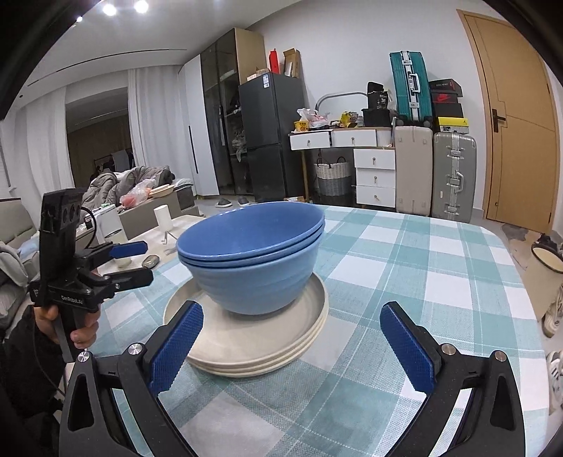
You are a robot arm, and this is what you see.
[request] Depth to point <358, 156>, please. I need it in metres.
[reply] Maybe 1.742 m.
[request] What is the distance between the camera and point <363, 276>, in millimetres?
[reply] Estimated at 340 mm.
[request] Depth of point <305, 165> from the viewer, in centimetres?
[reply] It's roughly 227.2 cm from the lens.
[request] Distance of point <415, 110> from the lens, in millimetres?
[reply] Somewhere near 1287 mm.
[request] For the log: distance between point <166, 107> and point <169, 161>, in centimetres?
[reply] ~104.1 cm
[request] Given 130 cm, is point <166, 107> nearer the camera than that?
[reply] nope
